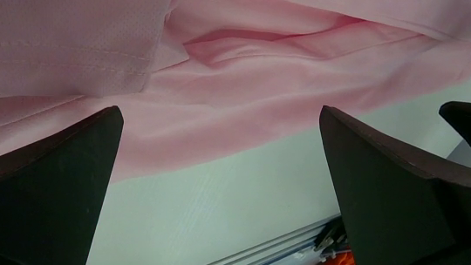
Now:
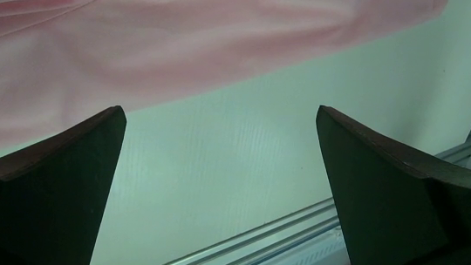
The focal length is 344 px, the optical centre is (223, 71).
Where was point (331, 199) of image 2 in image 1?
[306, 226]
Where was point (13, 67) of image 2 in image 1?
hidden
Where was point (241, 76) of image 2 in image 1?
[267, 139]
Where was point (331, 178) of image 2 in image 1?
on the gripper
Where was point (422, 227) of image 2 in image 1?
on the gripper
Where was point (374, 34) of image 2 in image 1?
[398, 96]
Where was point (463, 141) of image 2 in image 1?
hidden
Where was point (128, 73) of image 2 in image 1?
[158, 142]
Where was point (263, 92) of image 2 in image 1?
[280, 146]
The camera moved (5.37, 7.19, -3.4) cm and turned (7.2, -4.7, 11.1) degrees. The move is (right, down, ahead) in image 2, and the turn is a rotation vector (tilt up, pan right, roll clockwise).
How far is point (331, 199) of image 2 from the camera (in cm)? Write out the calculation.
Match in image 1: (306, 226)
Lens distortion: small
Corrected for the turn = (306, 226) rotated by (-7.2, 4.7, -11.1) degrees = (379, 262)
Shift in y = 262 − 199 = 63 px
Pixels from centre = 262 − 71 = 191 px
Depth = (focal length × move down − pixels from centre × move ahead) / shift = (344 × 7.19 − 191 × (-3.4)) / 63 = (2473.36 − (-649.4)) / 63 = 3122.76 / 63 = 49.6 cm
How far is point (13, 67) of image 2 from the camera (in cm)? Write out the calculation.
Match in image 1: hidden, so can't triangulate
Depth ≈ 19.2 cm
